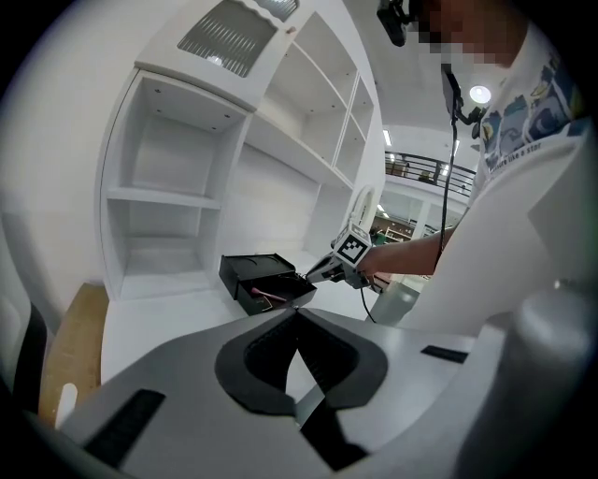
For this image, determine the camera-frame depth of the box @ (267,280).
Roughly 45.1 cm.
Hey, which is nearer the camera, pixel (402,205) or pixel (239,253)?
Pixel (239,253).
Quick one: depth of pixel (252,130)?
Roughly 36.4 cm.
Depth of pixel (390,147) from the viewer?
Roughly 345.1 cm.
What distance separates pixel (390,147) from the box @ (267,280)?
Roughly 522.5 cm.
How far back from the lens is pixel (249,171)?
Roughly 56.1 cm.
